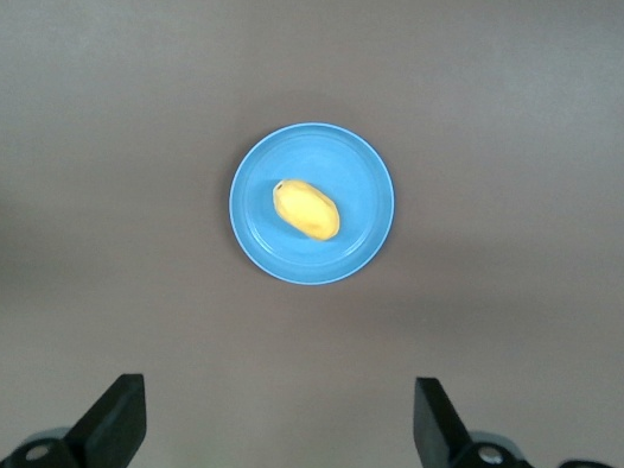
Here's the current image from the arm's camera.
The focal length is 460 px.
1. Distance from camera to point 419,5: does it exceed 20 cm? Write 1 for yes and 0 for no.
1
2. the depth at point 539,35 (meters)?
About 0.543 m from the camera.
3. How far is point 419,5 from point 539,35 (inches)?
Estimated: 6.0 in.
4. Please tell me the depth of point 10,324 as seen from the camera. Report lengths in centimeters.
About 59.2 cm from the camera.
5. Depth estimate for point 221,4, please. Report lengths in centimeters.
Point 221,4 sits about 51.5 cm away.
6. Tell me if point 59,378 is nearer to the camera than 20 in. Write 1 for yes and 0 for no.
0
